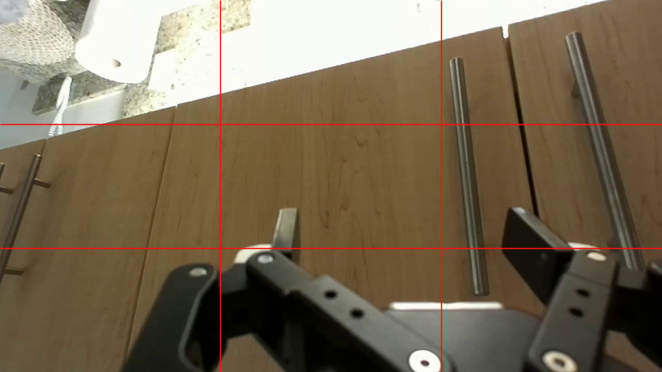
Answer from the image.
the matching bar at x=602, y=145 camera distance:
28 centimeters
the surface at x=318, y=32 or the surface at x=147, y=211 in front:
the surface at x=147, y=211
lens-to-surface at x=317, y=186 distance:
38 centimeters
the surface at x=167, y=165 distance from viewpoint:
47 centimeters
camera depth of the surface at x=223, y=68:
95 centimeters
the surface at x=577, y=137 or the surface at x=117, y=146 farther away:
the surface at x=117, y=146
